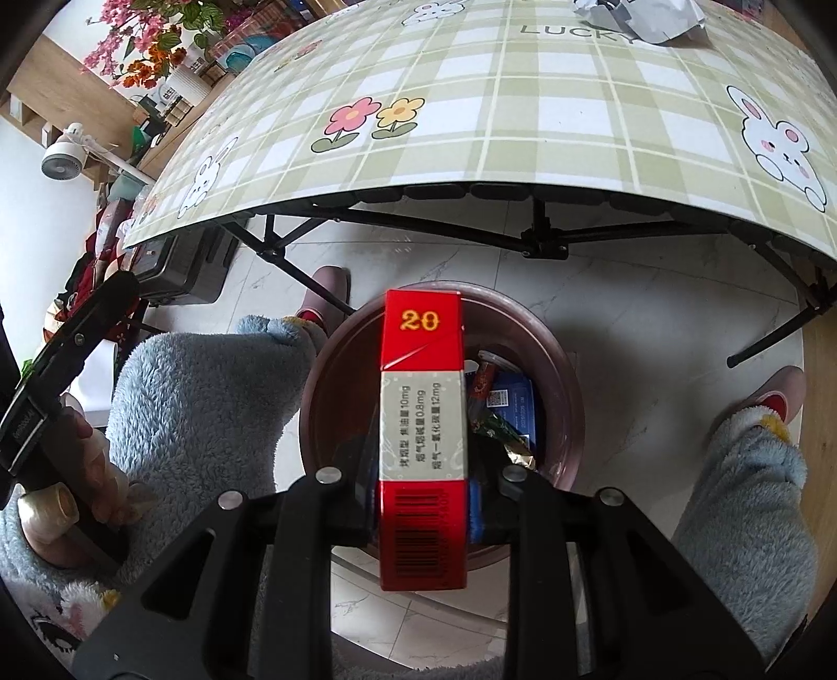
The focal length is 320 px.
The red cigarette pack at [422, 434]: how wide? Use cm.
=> 2.3cm
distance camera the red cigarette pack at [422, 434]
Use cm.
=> 8.3cm
